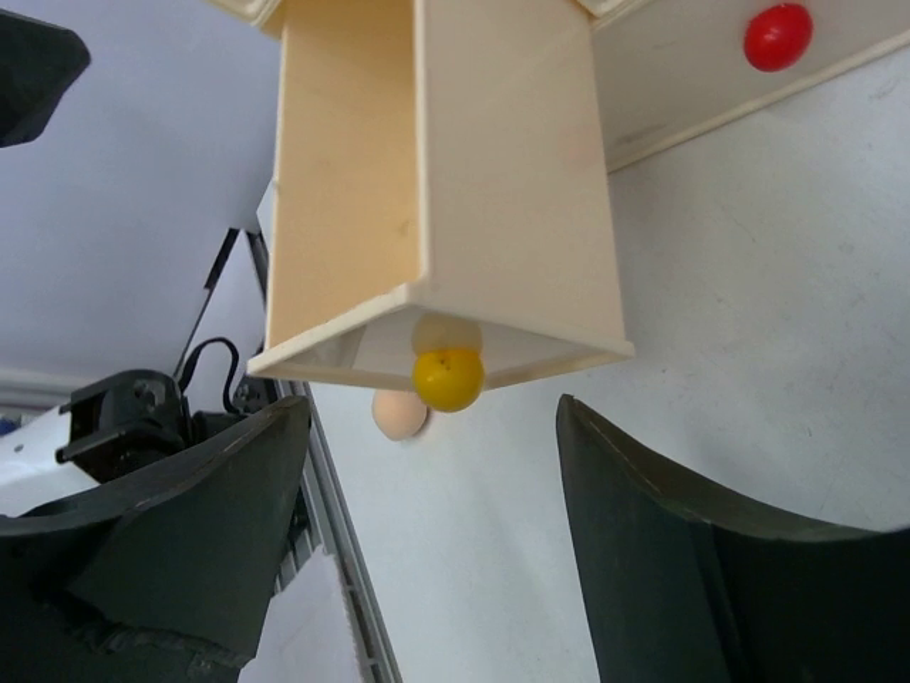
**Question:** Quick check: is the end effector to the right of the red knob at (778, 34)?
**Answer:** No

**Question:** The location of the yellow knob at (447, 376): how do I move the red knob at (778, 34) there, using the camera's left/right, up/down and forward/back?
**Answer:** Left: 4.0 in, down: 4.1 in, back: 1.1 in

